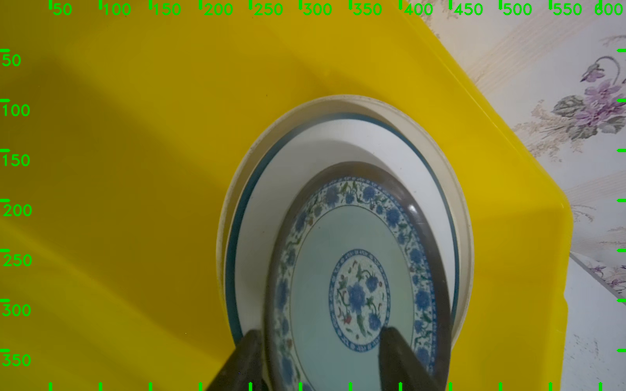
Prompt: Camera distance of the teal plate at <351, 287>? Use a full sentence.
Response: From where the picture was taken, the teal plate at <351, 287> is about 167 millimetres away.

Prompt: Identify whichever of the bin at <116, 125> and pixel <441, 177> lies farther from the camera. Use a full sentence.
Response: As for the bin at <116, 125> and pixel <441, 177>, the farther away is pixel <441, 177>.

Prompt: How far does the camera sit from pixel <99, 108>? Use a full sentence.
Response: Seen from the camera, pixel <99, 108> lies at a depth of 171 millimetres.

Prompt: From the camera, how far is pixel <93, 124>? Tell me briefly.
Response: Along the camera's viewing axis, pixel <93, 124> is 169 millimetres out.

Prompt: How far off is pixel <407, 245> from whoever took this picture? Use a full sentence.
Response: From the look of it, pixel <407, 245> is 183 millimetres from the camera.

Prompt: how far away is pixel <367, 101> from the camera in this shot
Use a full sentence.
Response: From where the picture was taken, pixel <367, 101> is about 191 millimetres away.

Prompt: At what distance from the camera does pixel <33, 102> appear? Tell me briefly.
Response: Pixel <33, 102> sits 159 millimetres from the camera.

